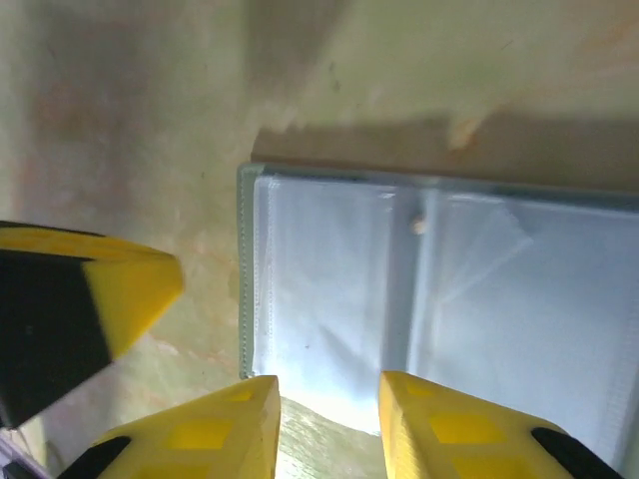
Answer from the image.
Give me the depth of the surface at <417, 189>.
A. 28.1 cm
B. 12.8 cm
B. 12.8 cm
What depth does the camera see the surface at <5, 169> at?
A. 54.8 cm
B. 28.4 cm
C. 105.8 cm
B. 28.4 cm
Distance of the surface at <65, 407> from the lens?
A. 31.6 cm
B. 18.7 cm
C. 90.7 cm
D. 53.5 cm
A. 31.6 cm
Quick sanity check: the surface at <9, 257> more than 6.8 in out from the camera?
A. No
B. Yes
A. No
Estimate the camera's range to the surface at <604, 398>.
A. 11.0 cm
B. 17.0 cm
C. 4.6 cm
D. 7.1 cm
A. 11.0 cm
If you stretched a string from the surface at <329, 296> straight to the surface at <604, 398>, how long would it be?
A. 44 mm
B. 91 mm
B. 91 mm
